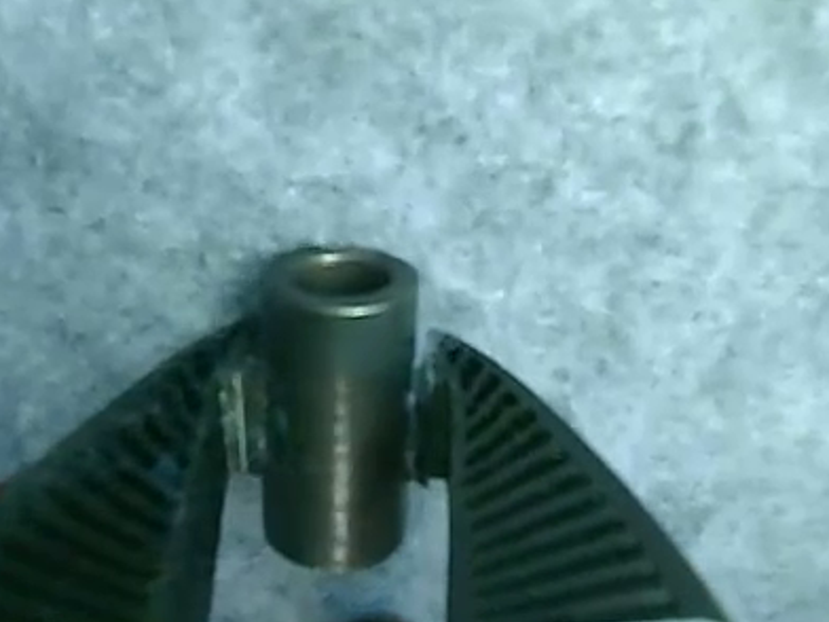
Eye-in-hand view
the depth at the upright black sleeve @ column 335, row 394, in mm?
104 millimetres
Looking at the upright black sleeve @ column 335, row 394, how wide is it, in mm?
17 millimetres
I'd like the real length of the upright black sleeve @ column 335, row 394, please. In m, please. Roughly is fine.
0.04 metres
